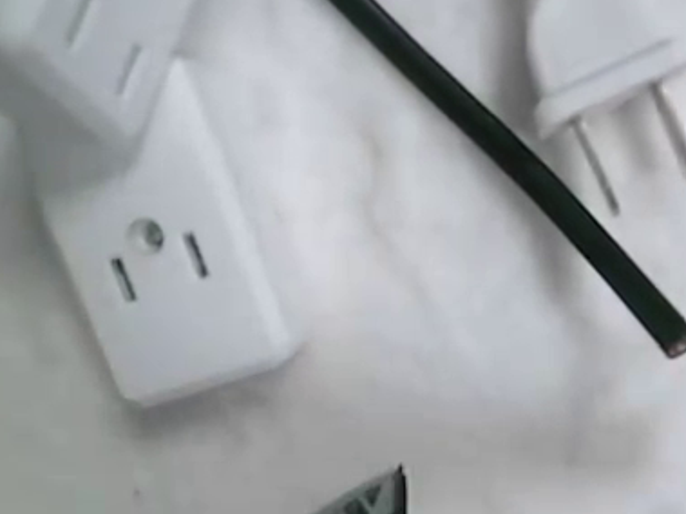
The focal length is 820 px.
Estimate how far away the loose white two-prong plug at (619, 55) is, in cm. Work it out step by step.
Real size ≈ 2.3 cm
Endpoints: (531, 67), (681, 47)
Size in the image = √((681 - 531)² + (67 - 47)²) = 151 px
Depth = focal length · real size / size in the image = 820 · 2.3 / 151 = 12.5 cm
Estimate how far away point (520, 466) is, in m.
0.143
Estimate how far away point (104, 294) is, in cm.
12.5
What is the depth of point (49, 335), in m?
0.151
